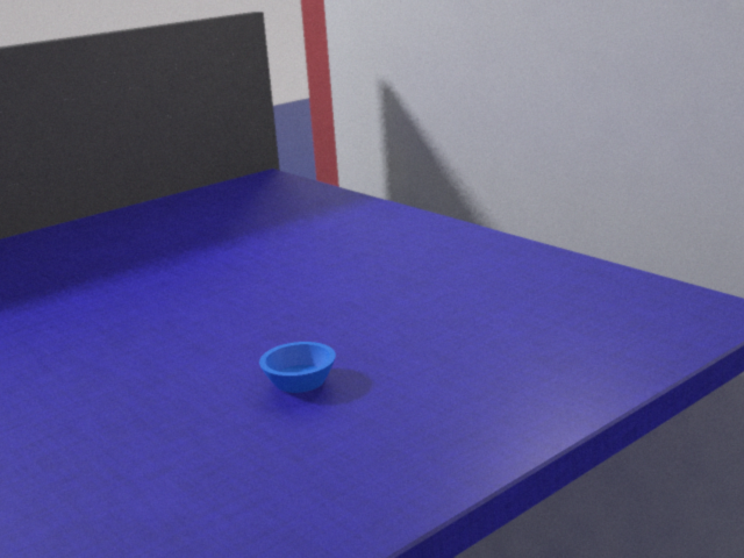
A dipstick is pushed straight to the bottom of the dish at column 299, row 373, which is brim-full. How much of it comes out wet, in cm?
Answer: roughly 1.5 centimetres
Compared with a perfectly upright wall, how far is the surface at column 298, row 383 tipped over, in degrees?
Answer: roughly 26°
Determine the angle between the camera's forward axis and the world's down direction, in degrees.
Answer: roughly 69°
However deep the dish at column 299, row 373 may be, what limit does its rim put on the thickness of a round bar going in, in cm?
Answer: roughly 5.1 centimetres
